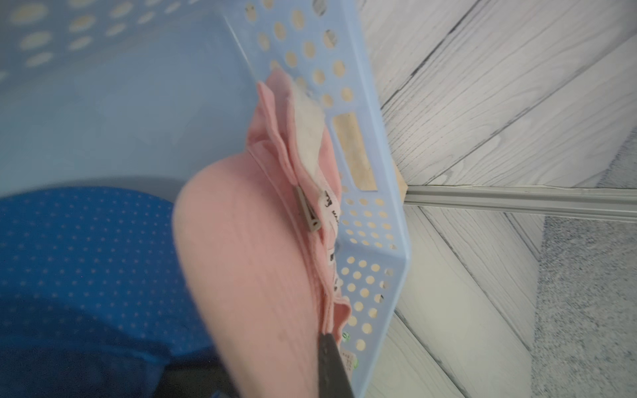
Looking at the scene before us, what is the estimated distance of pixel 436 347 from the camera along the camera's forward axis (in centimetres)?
37.1

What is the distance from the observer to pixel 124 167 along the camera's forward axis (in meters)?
0.109

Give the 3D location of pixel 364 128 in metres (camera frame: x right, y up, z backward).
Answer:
(0.032, 0.050, -0.144)

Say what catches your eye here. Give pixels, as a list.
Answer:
- pink brim (247, 258)

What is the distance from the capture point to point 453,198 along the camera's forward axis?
37.2 centimetres

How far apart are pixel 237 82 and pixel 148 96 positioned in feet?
0.177

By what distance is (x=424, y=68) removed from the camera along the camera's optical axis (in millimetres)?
214

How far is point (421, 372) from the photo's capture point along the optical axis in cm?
36.8

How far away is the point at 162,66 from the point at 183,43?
19 mm

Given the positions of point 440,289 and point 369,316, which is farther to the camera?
point 440,289

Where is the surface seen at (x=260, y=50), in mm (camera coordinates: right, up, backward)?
(-35, 97, -144)

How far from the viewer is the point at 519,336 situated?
0.327 meters

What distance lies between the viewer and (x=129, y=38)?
0.108 meters

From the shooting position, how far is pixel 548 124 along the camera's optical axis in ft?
0.733

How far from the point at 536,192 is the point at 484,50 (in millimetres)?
223

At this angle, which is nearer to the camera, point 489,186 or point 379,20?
point 379,20

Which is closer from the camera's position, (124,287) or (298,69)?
(124,287)
